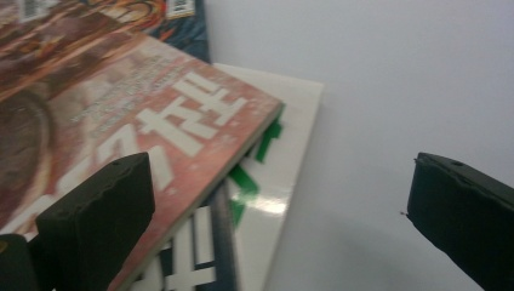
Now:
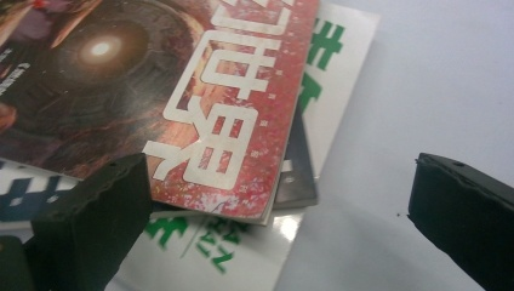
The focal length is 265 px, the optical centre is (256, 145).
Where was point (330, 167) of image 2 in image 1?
[277, 277]
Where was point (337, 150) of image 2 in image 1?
[285, 253]
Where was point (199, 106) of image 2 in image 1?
hidden
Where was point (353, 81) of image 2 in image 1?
[294, 175]
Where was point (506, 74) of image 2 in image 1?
[459, 137]
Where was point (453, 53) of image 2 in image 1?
[405, 115]
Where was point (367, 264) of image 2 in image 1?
out of view
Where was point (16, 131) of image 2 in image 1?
out of view
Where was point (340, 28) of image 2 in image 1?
[280, 105]
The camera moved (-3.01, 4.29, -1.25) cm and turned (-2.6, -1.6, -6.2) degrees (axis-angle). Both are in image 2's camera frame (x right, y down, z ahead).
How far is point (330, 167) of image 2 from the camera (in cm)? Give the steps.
Match in image 1: (277, 277)
Lens distortion: small
Corrected for the turn = (277, 277) rotated by (2.6, 1.6, 6.2) degrees = (270, 264)
Disparity in y = 264 - 167 = 97 px
Pixels from centre = 264 - 145 = 119 px
Depth = (focal length * move down - pixels from centre * move ahead) / disparity = (265 * 4.29 - 119 * (-1.25)) / 97 = (1136.85 - (-148.75)) / 97 = 1285.6 / 97 = 13.3 cm
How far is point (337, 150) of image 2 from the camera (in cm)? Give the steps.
Match in image 1: (285, 253)
Lens distortion: small
Corrected for the turn = (285, 253) rotated by (2.6, 1.6, 6.2) degrees = (281, 242)
Disparity in y = 242 - 150 = 92 px
Pixels from centre = 242 - 145 = 97 px
Depth = (focal length * move down - pixels from centre * move ahead) / disparity = (265 * 4.29 - 97 * (-1.25)) / 92 = (1136.85 - (-121.25)) / 92 = 1258.1 / 92 = 13.7 cm
